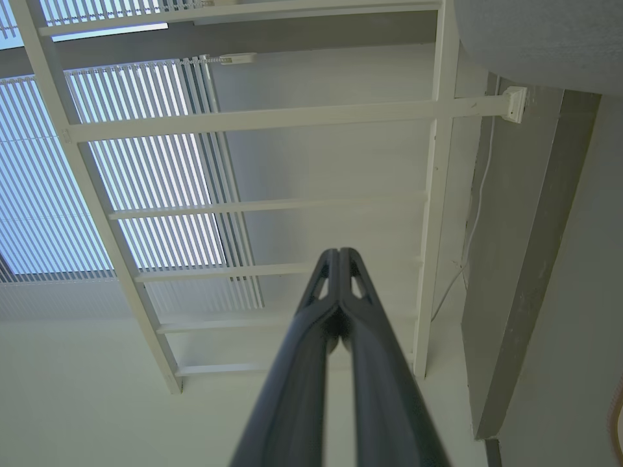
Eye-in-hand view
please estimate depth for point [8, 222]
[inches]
44.6 inches

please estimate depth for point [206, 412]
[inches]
43.2 inches

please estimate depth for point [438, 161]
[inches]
28.7 inches

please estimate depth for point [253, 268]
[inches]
36.2 inches

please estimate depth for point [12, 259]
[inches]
47.8 inches

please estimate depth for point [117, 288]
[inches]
49.0 inches

